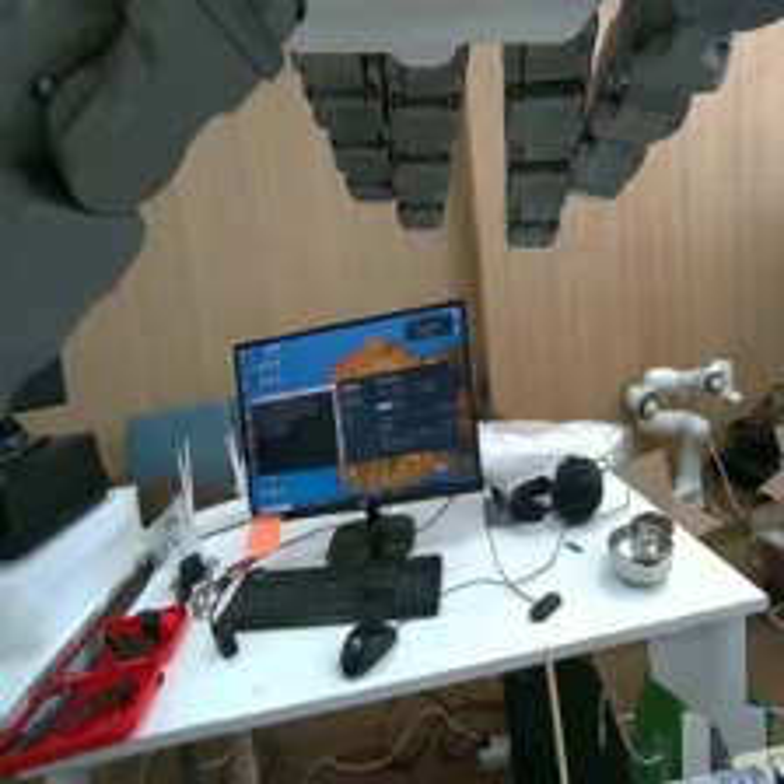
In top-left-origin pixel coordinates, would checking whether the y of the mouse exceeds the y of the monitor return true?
Yes

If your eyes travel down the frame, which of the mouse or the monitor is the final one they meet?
The mouse

